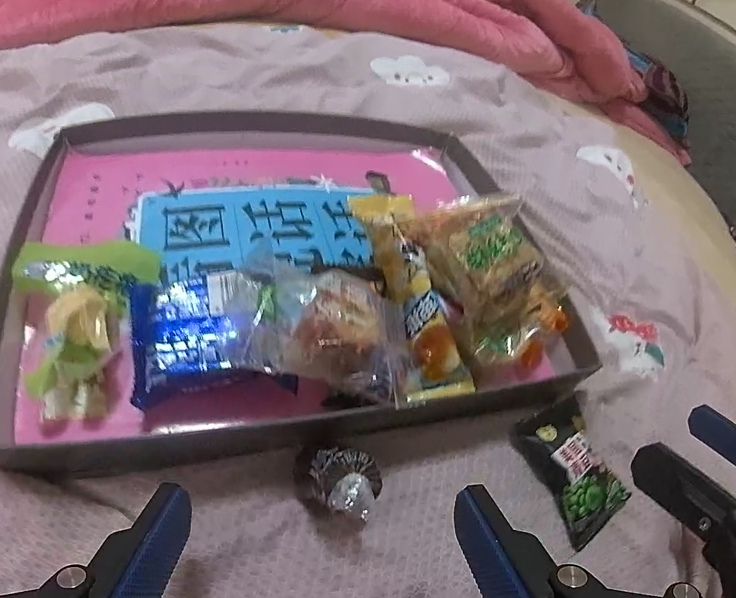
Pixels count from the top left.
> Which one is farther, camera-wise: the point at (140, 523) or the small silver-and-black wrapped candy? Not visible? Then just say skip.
The small silver-and-black wrapped candy.
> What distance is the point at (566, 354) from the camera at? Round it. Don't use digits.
Twenty-four centimetres.
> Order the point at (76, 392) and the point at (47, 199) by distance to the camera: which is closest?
The point at (76, 392).
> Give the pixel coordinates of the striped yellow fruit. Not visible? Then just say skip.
skip
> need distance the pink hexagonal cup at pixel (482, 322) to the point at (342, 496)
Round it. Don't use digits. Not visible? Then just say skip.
skip
